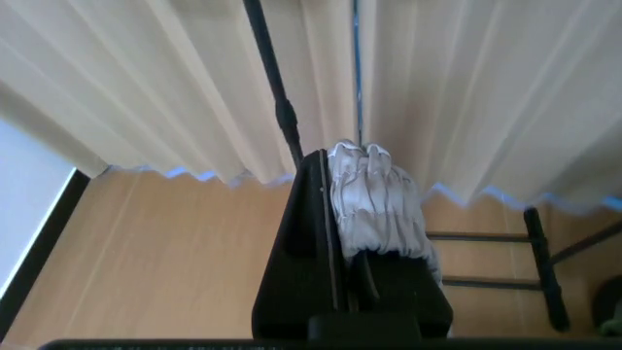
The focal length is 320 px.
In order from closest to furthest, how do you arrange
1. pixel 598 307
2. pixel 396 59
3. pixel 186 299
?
pixel 396 59 → pixel 598 307 → pixel 186 299

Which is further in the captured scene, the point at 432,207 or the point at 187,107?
the point at 432,207

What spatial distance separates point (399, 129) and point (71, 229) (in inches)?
60.91

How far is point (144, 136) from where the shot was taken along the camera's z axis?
126.4 cm

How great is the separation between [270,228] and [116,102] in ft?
2.390

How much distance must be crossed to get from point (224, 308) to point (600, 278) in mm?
1293

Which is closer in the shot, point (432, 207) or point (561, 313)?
point (561, 313)

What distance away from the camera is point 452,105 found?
86.0 cm

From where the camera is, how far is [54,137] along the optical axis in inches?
52.59

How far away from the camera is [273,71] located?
451 millimetres

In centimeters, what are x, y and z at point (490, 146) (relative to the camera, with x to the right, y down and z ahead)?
(53.2, -8.1, 94.0)

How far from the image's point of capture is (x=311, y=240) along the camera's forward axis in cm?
8.0

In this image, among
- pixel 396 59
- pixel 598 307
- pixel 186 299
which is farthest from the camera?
pixel 186 299

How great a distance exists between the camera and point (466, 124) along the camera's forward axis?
940mm

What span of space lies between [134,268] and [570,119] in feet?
5.294

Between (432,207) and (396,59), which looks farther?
(432,207)

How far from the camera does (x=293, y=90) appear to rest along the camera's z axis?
89.8 centimetres

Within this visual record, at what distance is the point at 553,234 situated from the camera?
1.135m

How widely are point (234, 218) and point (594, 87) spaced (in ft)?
4.072

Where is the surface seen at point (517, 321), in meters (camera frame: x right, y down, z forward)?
(0.673, 0.477, 1.029)

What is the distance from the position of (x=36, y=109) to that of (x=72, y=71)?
1.350 ft

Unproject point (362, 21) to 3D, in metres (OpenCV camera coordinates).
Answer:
(0.107, -0.305, 0.645)

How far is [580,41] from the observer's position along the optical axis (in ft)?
2.140
